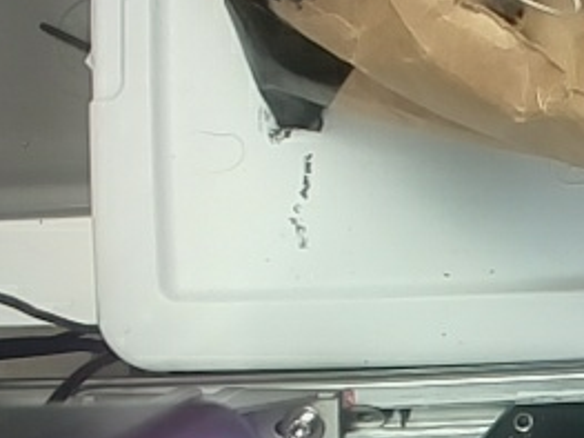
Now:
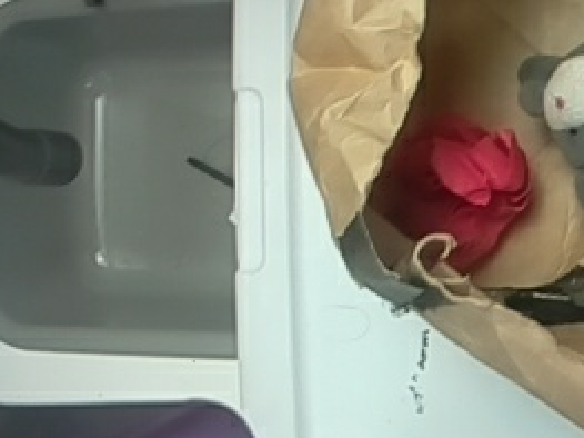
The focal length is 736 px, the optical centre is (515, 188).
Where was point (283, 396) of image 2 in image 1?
[145, 239]
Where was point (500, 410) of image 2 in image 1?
[394, 238]
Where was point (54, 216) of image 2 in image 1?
out of view
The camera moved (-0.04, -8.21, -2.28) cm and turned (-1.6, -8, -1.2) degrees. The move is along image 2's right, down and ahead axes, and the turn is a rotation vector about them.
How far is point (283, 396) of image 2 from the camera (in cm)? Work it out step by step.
Same point in image 1: (145, 239)
Lens distortion: too large to triangulate
Estimated depth ≈ 31.8 cm
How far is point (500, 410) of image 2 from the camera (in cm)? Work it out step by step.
Same point in image 1: (394, 238)
Lens distortion: small
Without the rotation = (394, 238) rotated by (1.6, 8, 1.2) degrees = (497, 215)
Shift in y = 215 − 410 = -195 px
Pixels from centre = 215 − 188 = 27 px
Depth = (focal length × move down − pixels from centre × move ahead) / shift = (736 × (-8.21) − 27 × (-2.28)) / (-195) = (-6042.56 − (-61.56)) / (-195) = -5981 / (-195) = 30.7 cm
